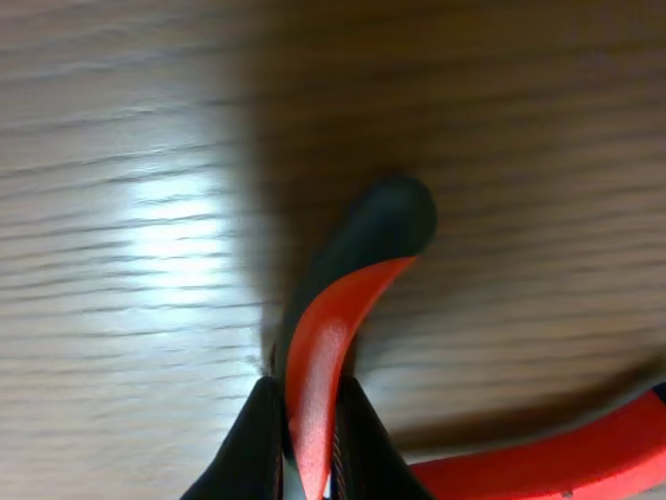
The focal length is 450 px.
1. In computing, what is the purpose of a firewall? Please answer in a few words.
Filtering network traffic
2. The pliers near (340, 322) to point (588, 96), how far? [millimetres] Digits only.
53
3. Does point (605, 24) sit beyond the 50 millimetres mark from the camera? Reply YES or NO.
YES
4. What depth does the camera see the pliers near (340, 322) at? [millimetres] Digits only.
80
5. Find the distance between point (491, 196) and the camera. [millimetres] Digits only.
80
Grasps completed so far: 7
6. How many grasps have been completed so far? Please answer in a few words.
7 grasps
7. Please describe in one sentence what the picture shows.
The picture shows dark gripper jaws at a curved red and black handle above a brown wood-grain surface, with another red section at the lower right.
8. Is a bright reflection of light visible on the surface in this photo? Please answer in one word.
Yes
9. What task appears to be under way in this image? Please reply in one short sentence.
A gripper appears to be grasping a red and black handle.
